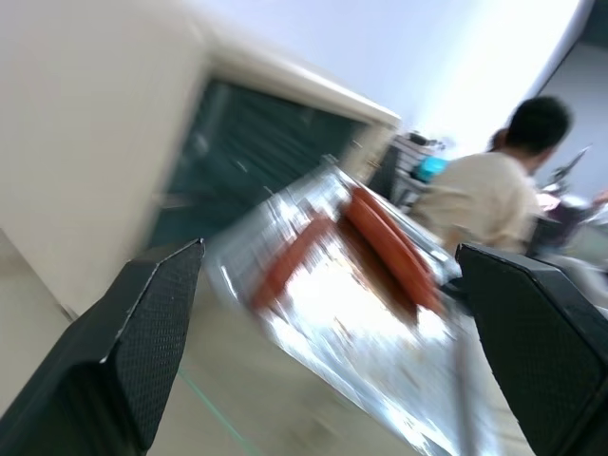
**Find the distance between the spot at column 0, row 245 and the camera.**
Maybe 26.6 centimetres.

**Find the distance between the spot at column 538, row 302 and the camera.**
Maybe 7.1 centimetres.

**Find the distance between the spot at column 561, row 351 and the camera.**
Maybe 6.4 centimetres.

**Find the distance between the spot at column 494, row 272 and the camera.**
Maybe 8.5 centimetres.

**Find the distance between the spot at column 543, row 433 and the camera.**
Maybe 6.7 centimetres.

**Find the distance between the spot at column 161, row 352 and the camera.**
Maybe 7.3 centimetres.

